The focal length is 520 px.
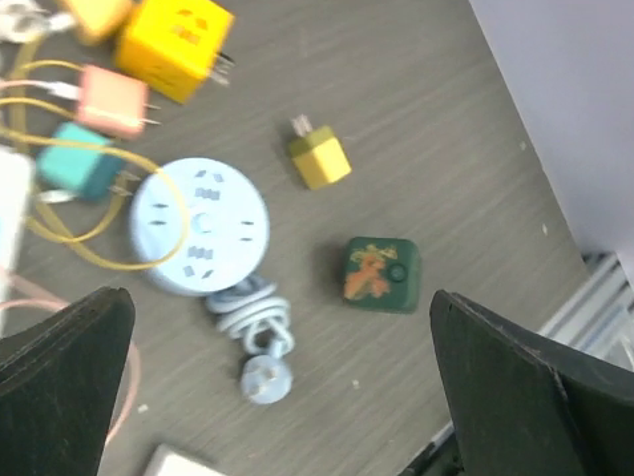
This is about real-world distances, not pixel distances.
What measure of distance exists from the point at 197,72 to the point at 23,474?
1.034 ft

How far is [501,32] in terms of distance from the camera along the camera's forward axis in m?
0.62

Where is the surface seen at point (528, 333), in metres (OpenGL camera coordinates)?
(0.044, -0.020, -0.111)

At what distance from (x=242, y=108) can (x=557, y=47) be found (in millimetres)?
375

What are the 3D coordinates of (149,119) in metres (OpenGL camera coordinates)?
(-0.130, 0.092, -0.398)

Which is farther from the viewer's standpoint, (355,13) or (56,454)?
(355,13)

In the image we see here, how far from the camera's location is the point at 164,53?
0.35 m

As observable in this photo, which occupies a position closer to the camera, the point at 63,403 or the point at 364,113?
the point at 63,403

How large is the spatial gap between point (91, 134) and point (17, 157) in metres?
0.05

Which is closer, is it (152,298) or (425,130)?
(152,298)

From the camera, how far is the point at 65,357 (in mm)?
104

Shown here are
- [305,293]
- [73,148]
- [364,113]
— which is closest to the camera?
[73,148]

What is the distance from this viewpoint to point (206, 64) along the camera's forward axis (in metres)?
0.36

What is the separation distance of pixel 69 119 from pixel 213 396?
0.23 m

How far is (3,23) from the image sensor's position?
0.33 metres

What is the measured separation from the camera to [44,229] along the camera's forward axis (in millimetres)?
351

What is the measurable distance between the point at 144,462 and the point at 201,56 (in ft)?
0.96

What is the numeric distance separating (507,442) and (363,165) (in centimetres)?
40.9

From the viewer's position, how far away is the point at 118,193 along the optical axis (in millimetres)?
379

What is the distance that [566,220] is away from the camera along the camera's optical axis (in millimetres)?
700

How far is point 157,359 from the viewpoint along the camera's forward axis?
0.38m

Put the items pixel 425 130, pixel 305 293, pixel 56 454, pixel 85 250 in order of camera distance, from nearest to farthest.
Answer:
pixel 56 454 → pixel 85 250 → pixel 305 293 → pixel 425 130

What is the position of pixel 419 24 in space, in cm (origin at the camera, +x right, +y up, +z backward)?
(10.7, 22.5, -55.5)
